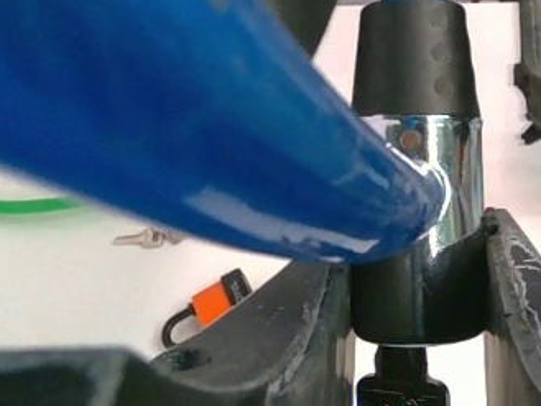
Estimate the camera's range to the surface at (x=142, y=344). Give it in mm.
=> Its depth is about 572 millimeters.
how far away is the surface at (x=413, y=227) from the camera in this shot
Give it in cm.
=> Maybe 10.7 centimeters.
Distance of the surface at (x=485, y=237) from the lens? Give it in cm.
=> 12.0 centimeters.
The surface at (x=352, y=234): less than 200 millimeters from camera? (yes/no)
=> Yes.
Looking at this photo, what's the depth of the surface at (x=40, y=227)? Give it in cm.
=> Its depth is about 66.5 centimeters.
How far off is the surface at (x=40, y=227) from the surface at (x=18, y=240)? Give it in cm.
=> 1.9 centimeters or so.
